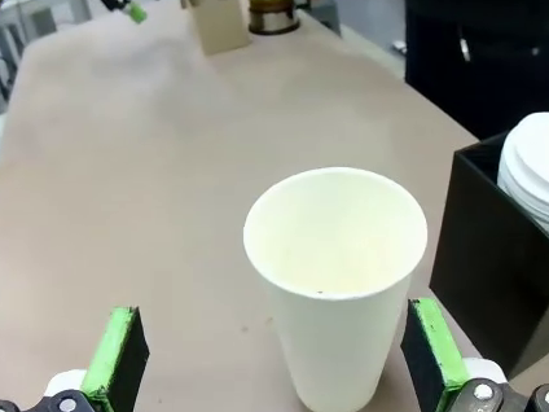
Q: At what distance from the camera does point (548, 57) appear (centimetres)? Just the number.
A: 59.1
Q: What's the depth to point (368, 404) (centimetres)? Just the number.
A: 31.8
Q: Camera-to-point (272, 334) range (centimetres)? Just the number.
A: 37.1
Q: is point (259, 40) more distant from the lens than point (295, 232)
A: Yes
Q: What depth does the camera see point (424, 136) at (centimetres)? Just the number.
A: 54.5
